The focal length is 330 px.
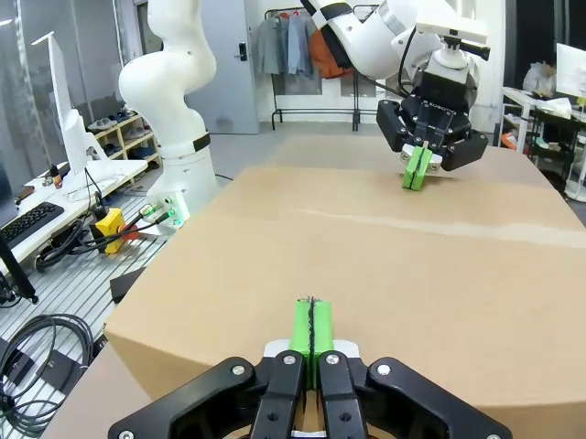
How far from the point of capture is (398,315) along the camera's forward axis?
0.557 feet

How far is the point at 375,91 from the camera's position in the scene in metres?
3.758

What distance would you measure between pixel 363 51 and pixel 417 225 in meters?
0.338

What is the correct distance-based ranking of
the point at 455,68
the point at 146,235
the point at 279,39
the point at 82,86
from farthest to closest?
1. the point at 279,39
2. the point at 82,86
3. the point at 146,235
4. the point at 455,68

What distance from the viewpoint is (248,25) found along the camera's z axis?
10.457ft

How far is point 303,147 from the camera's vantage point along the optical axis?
716 mm

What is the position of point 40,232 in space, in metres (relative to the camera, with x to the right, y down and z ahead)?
(-0.640, 0.012, 0.667)

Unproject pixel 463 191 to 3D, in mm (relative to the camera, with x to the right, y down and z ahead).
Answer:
(159, -34, 284)

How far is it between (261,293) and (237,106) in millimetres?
3900

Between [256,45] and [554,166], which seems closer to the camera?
[554,166]

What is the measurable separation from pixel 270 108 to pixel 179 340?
4347 mm

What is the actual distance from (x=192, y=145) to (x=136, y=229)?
0.739ft

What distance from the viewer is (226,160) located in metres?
3.245

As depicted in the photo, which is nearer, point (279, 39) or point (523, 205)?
point (523, 205)

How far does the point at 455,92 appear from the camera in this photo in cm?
30.3

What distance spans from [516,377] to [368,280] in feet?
0.343

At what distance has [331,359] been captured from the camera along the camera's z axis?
0.342 feet

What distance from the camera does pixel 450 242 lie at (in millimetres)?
219

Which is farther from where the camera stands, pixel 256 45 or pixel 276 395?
pixel 256 45

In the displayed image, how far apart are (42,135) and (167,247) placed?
9.995 feet

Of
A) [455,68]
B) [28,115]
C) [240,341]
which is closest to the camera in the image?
[240,341]

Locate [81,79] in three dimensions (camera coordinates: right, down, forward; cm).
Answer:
(-207.8, -145.4, 253.5)

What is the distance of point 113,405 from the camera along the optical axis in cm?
22.8
